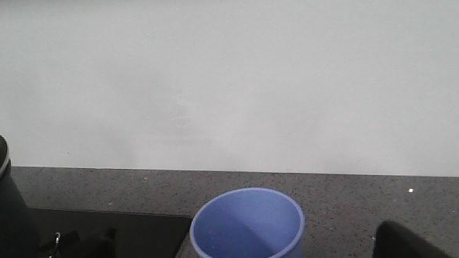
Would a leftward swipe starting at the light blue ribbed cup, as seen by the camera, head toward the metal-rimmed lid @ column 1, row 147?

yes

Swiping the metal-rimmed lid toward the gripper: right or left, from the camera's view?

right

